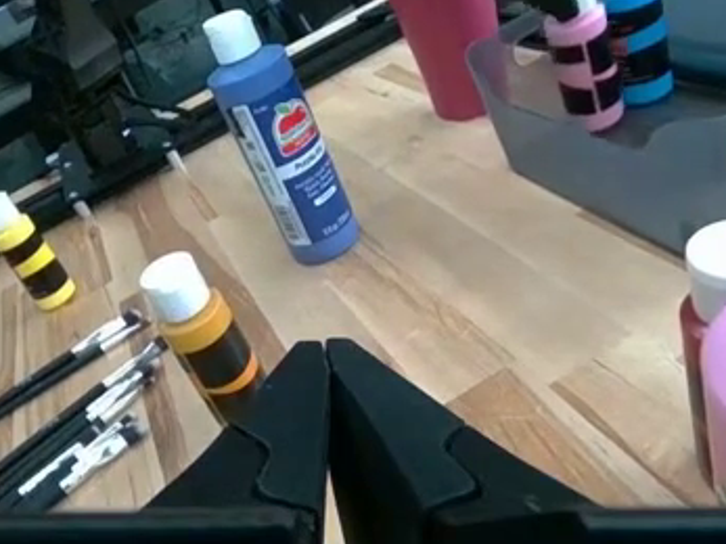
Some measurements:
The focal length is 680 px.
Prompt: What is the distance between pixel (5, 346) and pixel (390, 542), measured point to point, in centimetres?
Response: 52.1 cm.

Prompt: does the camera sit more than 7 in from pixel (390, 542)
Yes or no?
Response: No.

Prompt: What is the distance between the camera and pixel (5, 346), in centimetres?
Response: 50.5 cm.

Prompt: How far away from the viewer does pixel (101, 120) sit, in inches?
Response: 25.7 in.

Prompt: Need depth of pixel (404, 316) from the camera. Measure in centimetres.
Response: 38.2 cm.

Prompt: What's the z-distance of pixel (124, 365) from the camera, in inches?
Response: 16.9 in.

